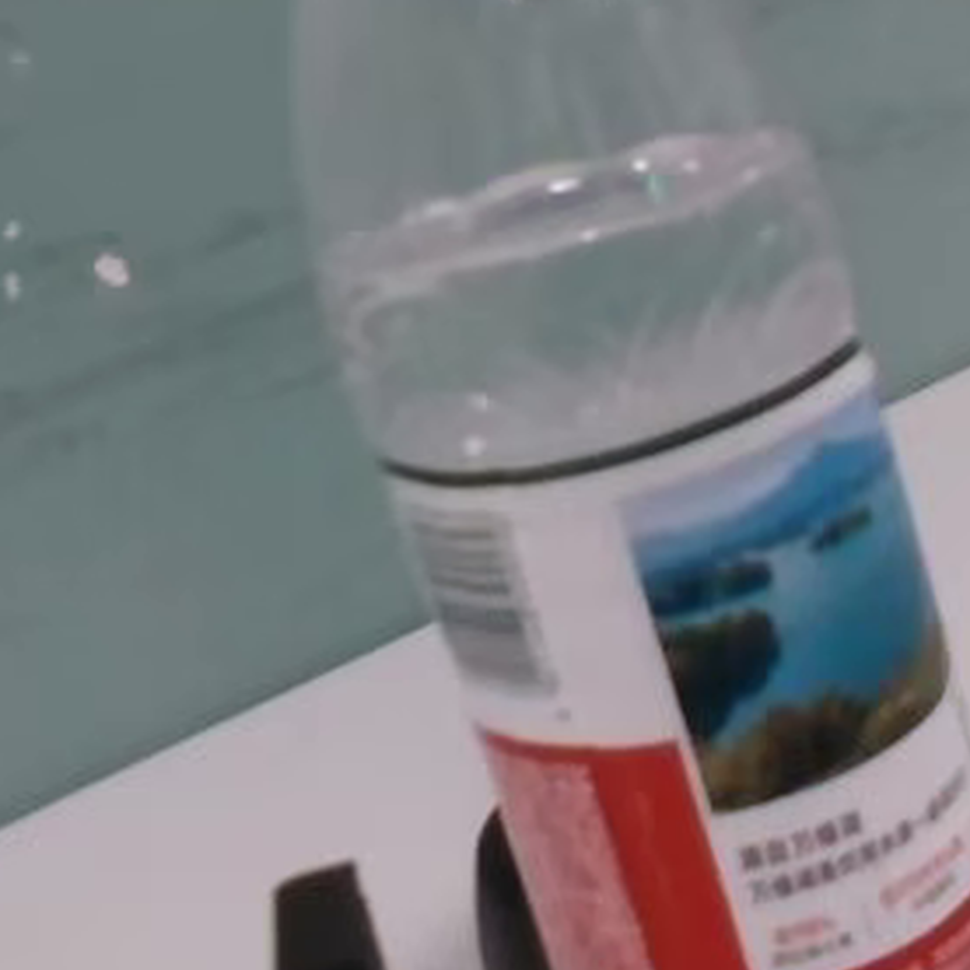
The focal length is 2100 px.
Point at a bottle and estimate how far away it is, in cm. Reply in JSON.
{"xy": [586, 285], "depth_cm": 23.7}
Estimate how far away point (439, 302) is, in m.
0.247
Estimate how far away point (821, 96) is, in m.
0.628
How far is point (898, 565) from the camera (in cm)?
25.5
